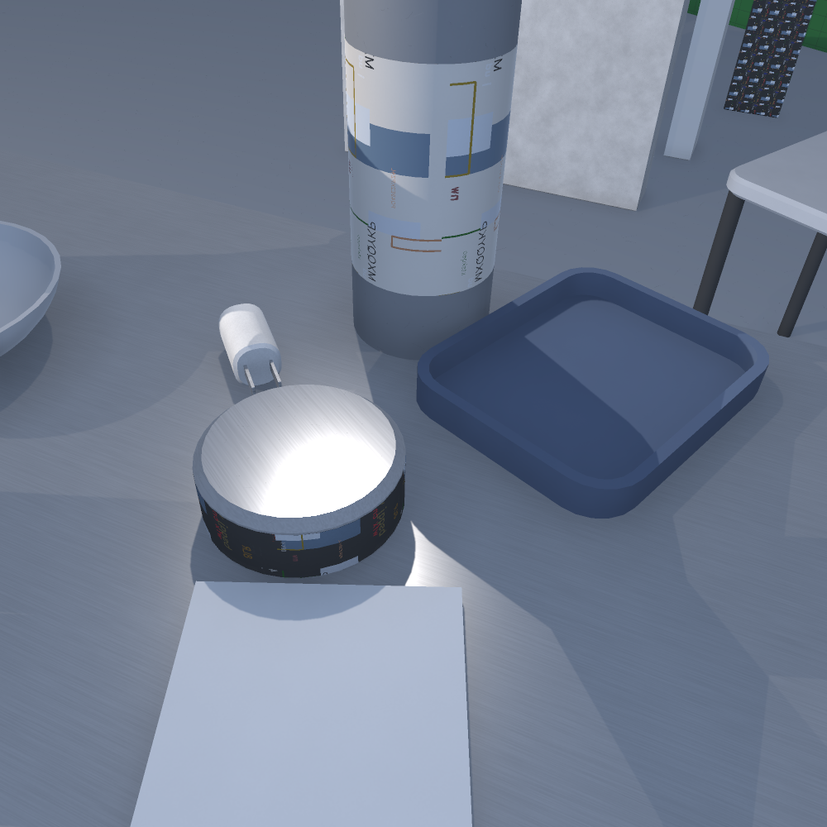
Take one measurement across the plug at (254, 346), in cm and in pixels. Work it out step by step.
True span ≈ 2.3 cm
Opposite edges: (228, 356), (274, 340)
Span in pixels = √((274 - 228)² + (356 - 340)²) = 49 px
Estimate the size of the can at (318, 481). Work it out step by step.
True span ≈ 8.1 cm
Opposite edges: (194, 481), (404, 481)
Span in pixels = 404 - 194 = 210 px
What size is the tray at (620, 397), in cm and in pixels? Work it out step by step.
True span ≈ 12.6 cm
Opposite edges: (494, 312), (697, 449)
Span in pixels = √((697 - 494)² + (449 - 312)²) = 245 px
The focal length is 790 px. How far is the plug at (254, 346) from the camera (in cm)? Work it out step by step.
Depth = focal length × true span / span in pixels = 790 × 2.3 / 49 = 37.1 cm
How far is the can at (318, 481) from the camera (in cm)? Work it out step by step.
Depth = focal length × true span / span in pixels = 790 × 8.1 / 210 = 30.5 cm
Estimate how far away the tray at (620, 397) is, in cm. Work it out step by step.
Depth = focal length × true span / span in pixels = 790 × 12.6 / 245 = 40.6 cm
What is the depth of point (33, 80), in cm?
278.2
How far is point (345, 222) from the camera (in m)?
2.04
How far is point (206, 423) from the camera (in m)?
0.37
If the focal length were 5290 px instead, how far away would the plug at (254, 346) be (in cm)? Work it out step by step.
Depth = focal length × true span / span in pixels = 5290 × 2.3 / 49 = 248.3 cm
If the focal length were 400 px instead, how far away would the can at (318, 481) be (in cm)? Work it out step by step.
Depth = focal length × true span / span in pixels = 400 × 8.1 / 210 = 15.4 cm
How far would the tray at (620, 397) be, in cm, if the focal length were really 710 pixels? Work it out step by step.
Depth = focal length × true span / span in pixels = 710 × 12.6 / 245 = 36.5 cm
